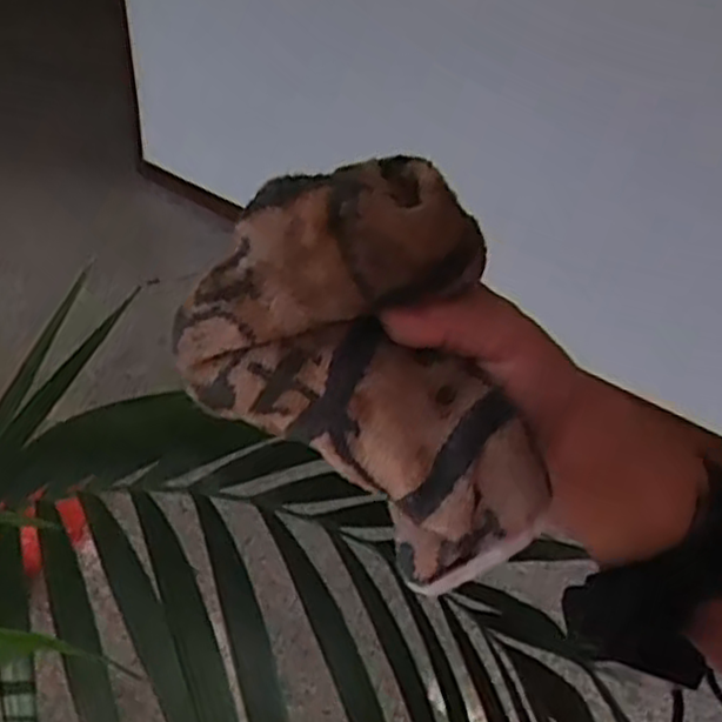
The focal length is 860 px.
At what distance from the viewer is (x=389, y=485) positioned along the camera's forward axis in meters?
0.300

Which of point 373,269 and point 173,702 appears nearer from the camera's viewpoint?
point 373,269

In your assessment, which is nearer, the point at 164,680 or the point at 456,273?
the point at 456,273

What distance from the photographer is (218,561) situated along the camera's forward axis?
1.412ft

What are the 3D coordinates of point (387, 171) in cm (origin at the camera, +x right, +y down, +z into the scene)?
(1.0, -7.1, 31.7)

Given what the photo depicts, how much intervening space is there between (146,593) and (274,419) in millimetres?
176

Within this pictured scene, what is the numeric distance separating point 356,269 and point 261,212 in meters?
0.041

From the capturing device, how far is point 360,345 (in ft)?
0.951

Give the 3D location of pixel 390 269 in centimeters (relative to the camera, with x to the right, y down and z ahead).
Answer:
(1.0, -3.0, 28.4)

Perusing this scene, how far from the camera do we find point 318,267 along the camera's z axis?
28.4 centimetres

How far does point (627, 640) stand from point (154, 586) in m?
0.229

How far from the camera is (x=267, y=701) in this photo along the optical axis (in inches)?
16.36

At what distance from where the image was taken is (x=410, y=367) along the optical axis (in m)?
0.307

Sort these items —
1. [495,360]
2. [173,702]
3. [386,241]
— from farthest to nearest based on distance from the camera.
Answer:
[173,702], [495,360], [386,241]

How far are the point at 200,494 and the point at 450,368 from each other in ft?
0.644

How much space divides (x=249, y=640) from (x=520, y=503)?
18.6cm

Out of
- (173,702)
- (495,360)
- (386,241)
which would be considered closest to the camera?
(386,241)

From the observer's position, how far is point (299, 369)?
11.54 inches

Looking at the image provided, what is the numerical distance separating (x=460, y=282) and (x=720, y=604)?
0.200m

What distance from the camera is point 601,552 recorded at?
1.211ft

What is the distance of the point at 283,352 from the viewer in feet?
0.962

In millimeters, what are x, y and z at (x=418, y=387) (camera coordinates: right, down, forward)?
(20, 9, 304)

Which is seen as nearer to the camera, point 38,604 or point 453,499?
point 453,499
